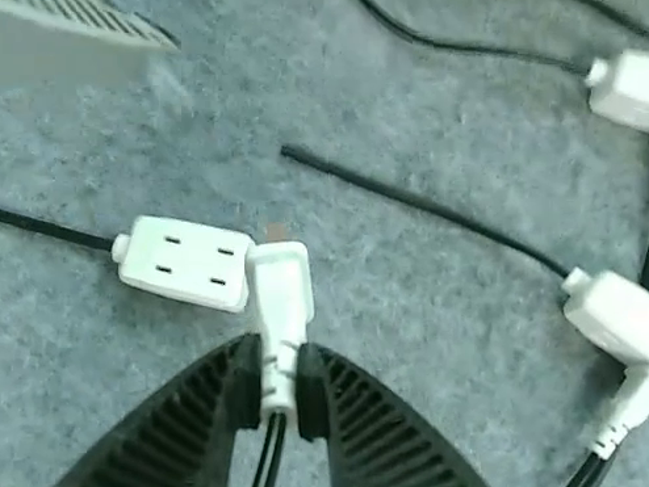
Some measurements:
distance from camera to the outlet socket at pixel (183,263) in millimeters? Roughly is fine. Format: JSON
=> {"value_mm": 226}
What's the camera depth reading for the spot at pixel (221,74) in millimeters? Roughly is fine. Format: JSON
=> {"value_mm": 265}
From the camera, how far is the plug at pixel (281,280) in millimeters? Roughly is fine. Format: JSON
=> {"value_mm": 131}
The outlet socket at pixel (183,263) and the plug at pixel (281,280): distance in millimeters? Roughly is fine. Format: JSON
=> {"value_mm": 105}
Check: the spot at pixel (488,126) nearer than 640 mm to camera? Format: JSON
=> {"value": true}
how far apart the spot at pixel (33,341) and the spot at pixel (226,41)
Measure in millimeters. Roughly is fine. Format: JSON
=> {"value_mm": 152}
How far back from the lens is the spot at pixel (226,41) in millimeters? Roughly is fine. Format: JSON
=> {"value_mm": 269}
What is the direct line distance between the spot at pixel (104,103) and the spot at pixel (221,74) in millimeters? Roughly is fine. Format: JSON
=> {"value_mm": 52}
